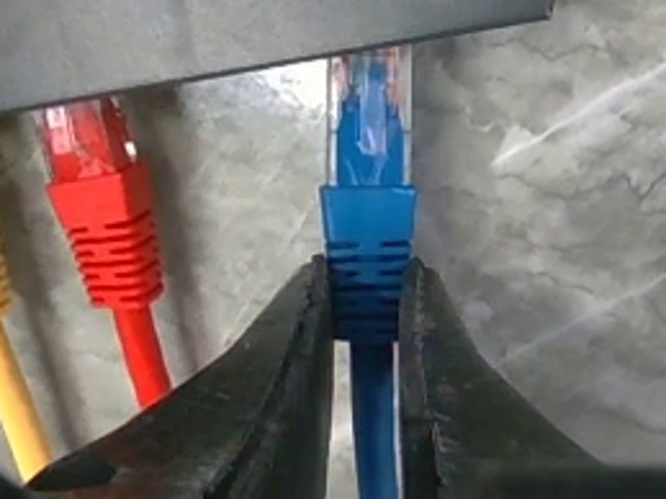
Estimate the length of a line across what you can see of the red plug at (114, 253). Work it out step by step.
Real size ≈ 1.3 cm
Endpoints: (74, 261), (158, 245)
Size in pixels = √((158 − 74)² + (261 − 245)²) = 86 px
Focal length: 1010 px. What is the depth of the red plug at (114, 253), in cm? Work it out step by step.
Depth = focal length × real size ÷ size in pixels = 1010 × 1.3 ÷ 86 = 15.3 cm
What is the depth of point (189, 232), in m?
0.171
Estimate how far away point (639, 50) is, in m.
0.151
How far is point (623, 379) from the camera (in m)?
0.164
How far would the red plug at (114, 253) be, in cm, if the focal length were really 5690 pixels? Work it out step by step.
Depth = focal length × real size ÷ size in pixels = 5690 × 1.3 ÷ 86 = 86.0 cm
